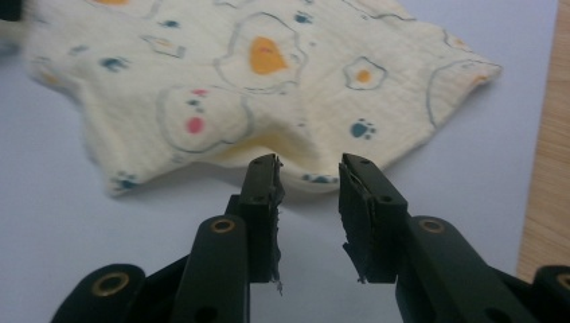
* **farther object (point (405,236) | point (176,23)):** point (176,23)
* **point (139,241) observed depth:** 0.150m
* **more distant: point (30,69) or point (289,98):** point (30,69)
